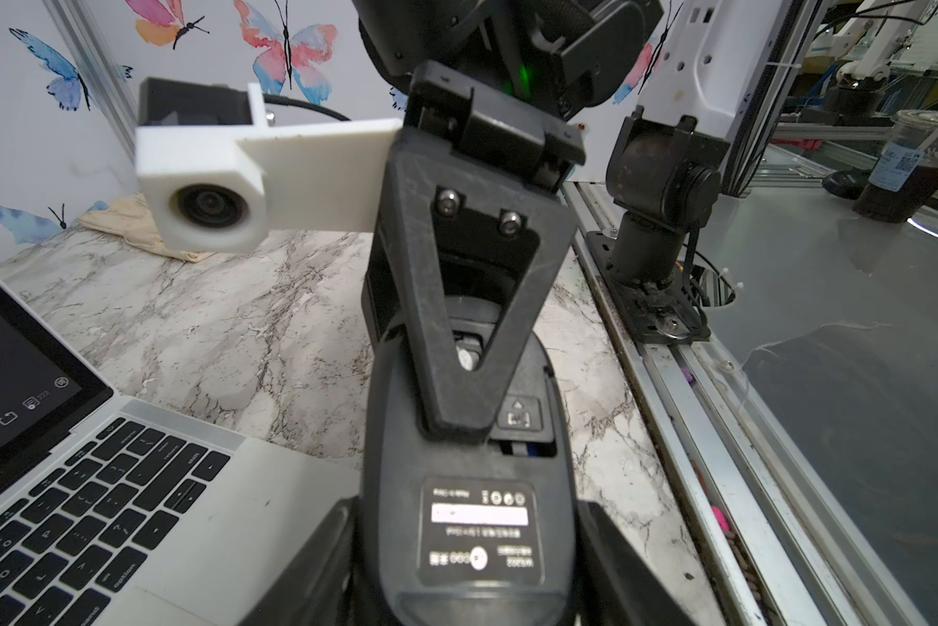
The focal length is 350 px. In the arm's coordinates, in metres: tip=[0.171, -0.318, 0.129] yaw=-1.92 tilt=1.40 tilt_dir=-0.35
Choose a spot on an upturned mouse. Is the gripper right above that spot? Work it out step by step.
Upturned mouse: pixel (478, 515)
Where the gripper would land: (463, 517)
Error right in the image ≈ 0.003 m
Error up in the image ≈ -0.013 m
Image right, in the arm's axes = (cos(yaw), sin(yaw)) = (cos(-1.92), sin(-1.92)) = (-0.342, -0.940)
Image up, in the arm's axes = (-sin(yaw), cos(yaw)) = (0.940, -0.342)
Move = error right × image right + error up × image up = 0.003 × (-0.342, -0.940) + (-0.013) × (0.940, -0.342) = (-0.013, 0.002) m
Goal = tip + move = (0.171, -0.318) + (-0.013, 0.002) = (0.158, -0.316) m
Distance to move = √((-0.013)² + 0.002²) = 0.013 m
Lined up (within 0.02 m)? 0.013 < 0.02, so yes
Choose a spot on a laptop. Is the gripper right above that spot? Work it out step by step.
Laptop: pixel (261, 504)
Where the gripper would land: (463, 517)
Error right in the image ≈ -0.120 m
Error up in the image ≈ 0.058 m
Image right, in the arm's axes = (cos(yaw), sin(yaw)) = (cos(-1.92), sin(-1.92)) = (-0.342, -0.940)
Image up, in the arm's axes = (-sin(yaw), cos(yaw)) = (0.940, -0.342)
Move = error right × image right + error up × image up = -0.120 × (-0.342, -0.940) + 0.058 × (0.940, -0.342) = (0.096, 0.093) m
Goal = tip + move = (0.171, -0.318) + (0.096, 0.093) = (0.267, -0.225) m
Distance to move = √(0.096² + 0.093²) = 0.134 m
Lined up (within 0.02 m)? 0.134 ≥ 0.02, so no
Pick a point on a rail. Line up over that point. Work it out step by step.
Rail: pixel (679, 434)
Where the gripper would land: (463, 517)
Error right in the image ≈ 0.160 m
Error up in the image ≈ 0.115 m
Image right, in the arm's axes = (cos(yaw), sin(yaw)) = (cos(-1.92), sin(-1.92)) = (-0.342, -0.940)
Image up, in the arm's axes = (-sin(yaw), cos(yaw)) = (0.940, -0.342)
Move = error right × image right + error up × image up = 0.160 × (-0.342, -0.940) + 0.115 × (0.940, -0.342) = (0.053, -0.190) m
Goal = tip + move = (0.171, -0.318) + (0.053, -0.190) = (0.224, -0.508) m
Distance to move = √(0.053² + (-0.190)²) = 0.197 m
Lined up before moving (within 0.02 m)? 0.197 ≥ 0.02, so no
